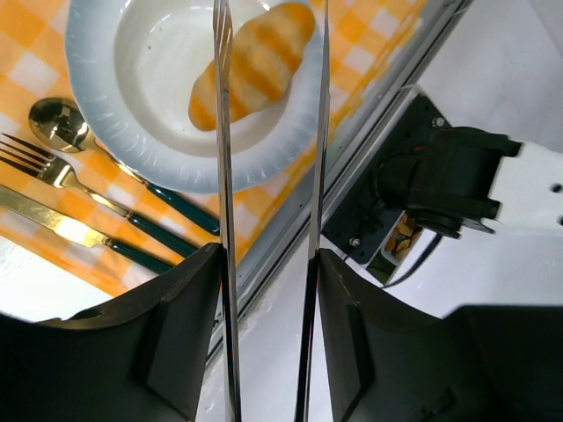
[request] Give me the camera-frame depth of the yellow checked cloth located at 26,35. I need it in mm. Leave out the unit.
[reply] 258
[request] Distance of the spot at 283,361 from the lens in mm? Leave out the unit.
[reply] 386
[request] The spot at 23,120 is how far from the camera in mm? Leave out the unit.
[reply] 269
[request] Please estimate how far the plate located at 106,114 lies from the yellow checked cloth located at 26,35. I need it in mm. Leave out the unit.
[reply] 82
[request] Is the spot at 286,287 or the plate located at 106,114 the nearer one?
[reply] plate located at 106,114
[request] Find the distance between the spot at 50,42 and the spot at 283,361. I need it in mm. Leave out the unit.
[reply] 370
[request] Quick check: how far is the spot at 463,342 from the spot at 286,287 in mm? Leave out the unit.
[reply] 346
